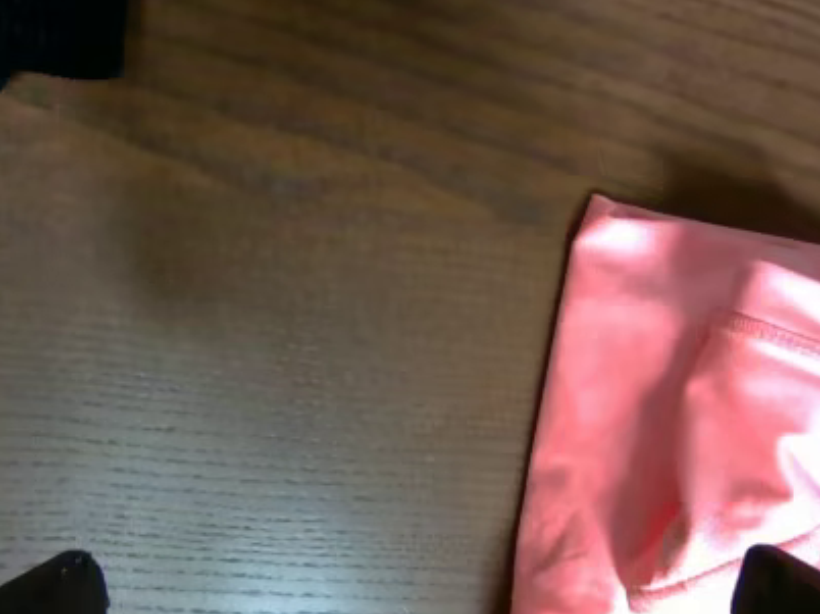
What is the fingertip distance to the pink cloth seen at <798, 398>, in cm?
Distance is 12.9 centimetres.
